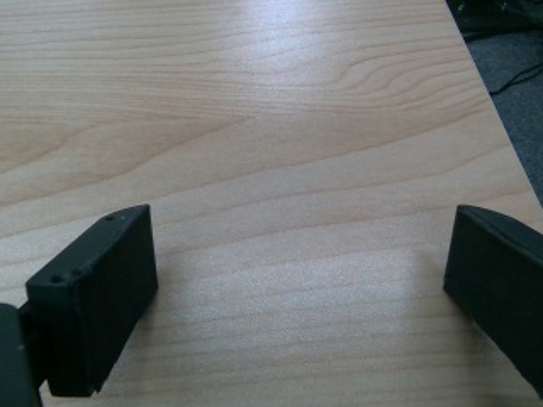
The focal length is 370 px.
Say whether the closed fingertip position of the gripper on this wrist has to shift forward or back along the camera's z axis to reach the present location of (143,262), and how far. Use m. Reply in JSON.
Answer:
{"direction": "back", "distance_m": 0.031}

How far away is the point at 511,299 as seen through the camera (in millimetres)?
70

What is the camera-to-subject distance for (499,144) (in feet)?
0.407

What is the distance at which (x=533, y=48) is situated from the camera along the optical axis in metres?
1.226

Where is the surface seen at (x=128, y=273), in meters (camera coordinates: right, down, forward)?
(-0.029, 0.014, 0.074)

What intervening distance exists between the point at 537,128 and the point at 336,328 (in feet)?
4.137

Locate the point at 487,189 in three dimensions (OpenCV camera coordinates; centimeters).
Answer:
(6.8, -0.5, 11.6)

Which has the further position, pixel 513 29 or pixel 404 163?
pixel 513 29

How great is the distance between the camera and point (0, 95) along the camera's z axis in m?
0.134

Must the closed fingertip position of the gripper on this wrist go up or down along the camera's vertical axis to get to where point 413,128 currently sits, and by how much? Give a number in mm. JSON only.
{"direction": "up", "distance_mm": 33}

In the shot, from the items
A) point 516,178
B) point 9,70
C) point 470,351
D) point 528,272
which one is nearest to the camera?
point 528,272

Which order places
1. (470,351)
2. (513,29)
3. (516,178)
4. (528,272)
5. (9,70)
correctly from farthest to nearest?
(513,29), (9,70), (516,178), (470,351), (528,272)

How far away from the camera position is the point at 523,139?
1055mm

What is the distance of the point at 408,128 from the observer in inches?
5.01

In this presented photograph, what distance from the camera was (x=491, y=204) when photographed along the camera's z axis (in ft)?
0.371

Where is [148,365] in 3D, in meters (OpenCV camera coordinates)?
(-0.031, 0.040, 0.091)

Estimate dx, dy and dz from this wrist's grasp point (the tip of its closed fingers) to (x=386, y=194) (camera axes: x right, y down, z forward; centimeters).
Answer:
(2.7, -0.9, 0.2)

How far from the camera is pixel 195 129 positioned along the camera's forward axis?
0.414ft

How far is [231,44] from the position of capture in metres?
0.147

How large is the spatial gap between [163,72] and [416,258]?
0.111 metres

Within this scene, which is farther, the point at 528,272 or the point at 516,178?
the point at 516,178

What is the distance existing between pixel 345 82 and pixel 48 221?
0.362 feet

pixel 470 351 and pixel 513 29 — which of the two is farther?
pixel 513 29

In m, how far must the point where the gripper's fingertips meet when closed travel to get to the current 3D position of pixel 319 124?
0.038

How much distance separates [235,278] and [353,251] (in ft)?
0.113

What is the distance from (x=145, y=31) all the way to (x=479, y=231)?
0.143 meters

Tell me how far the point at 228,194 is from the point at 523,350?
3.21 inches
